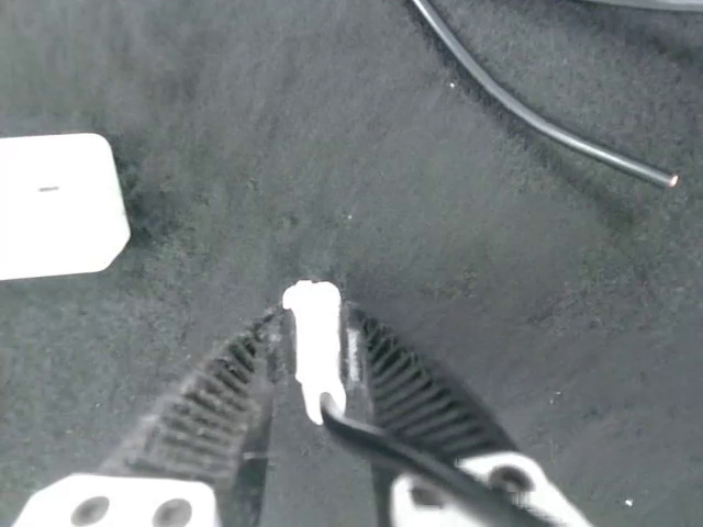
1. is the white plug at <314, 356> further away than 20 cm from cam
nope
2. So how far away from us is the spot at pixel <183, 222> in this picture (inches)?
5.2
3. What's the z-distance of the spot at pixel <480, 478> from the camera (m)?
0.076
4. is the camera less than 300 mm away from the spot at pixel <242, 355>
yep
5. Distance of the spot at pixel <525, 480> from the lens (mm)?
77
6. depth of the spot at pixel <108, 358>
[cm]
14.2
